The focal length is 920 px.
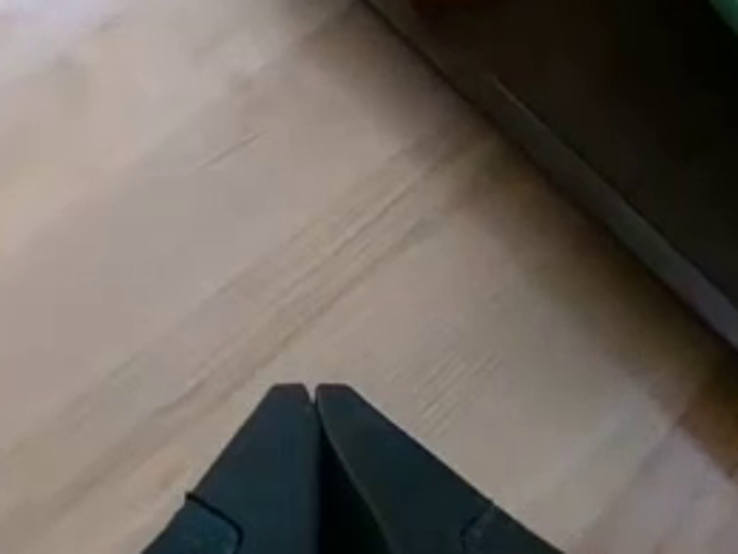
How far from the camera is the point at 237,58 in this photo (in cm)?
26.4

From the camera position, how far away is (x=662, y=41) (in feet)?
0.881

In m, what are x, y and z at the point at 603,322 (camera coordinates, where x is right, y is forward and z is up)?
(0.056, 0.237, -0.011)

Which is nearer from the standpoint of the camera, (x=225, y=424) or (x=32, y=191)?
(x=225, y=424)

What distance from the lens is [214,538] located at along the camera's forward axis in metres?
0.067

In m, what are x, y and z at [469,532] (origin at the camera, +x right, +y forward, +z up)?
(0.007, 0.071, -0.019)

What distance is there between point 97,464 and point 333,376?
61 mm

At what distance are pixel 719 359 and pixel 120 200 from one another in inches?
6.15

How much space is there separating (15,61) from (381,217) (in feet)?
0.389

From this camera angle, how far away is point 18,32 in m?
0.265

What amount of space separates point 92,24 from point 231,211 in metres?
0.078

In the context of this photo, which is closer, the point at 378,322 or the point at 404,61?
the point at 378,322

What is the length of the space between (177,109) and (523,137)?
95mm

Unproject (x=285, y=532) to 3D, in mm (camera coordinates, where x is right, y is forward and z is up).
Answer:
(-6, 69, -19)

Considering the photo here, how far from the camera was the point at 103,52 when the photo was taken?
0.864 ft

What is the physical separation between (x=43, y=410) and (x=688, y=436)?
15.3 cm

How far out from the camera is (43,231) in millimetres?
238

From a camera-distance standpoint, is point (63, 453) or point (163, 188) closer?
point (63, 453)

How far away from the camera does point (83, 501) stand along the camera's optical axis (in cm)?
21.0

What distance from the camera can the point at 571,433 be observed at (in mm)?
224

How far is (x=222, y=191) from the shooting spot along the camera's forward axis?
0.807ft
